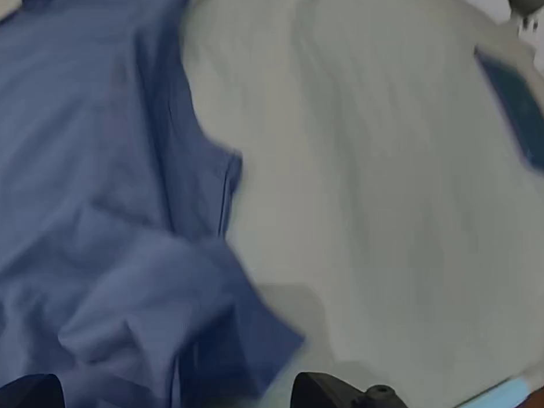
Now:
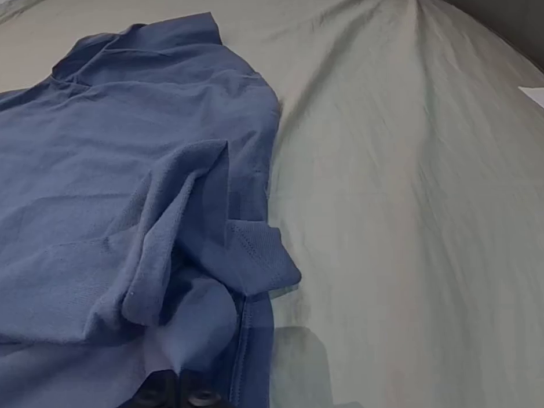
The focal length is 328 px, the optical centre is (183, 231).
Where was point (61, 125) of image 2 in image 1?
[33, 31]
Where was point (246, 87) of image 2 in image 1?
out of view
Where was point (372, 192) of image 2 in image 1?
[258, 22]
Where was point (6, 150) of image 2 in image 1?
out of view
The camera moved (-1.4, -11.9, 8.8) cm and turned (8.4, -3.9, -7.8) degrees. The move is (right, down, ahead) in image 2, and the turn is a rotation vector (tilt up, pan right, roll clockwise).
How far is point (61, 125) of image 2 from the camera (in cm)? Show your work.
In image 1: (33, 31)
Lens distortion: too large to triangulate
Estimated depth ~ 30.1 cm
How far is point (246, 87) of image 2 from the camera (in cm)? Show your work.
In image 1: out of view, so can't triangulate
Estimated depth ~ 28.2 cm
